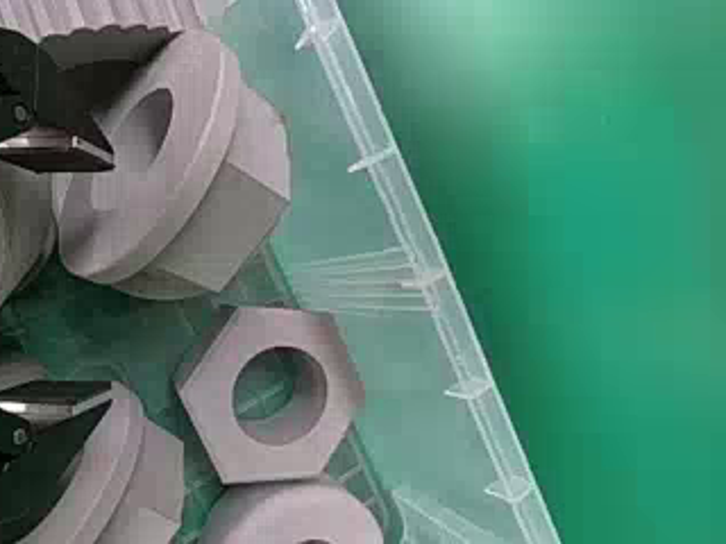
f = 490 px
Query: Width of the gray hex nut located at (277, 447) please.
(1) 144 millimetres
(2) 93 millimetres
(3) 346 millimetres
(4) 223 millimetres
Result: (2)
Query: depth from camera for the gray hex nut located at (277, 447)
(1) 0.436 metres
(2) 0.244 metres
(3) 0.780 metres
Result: (2)
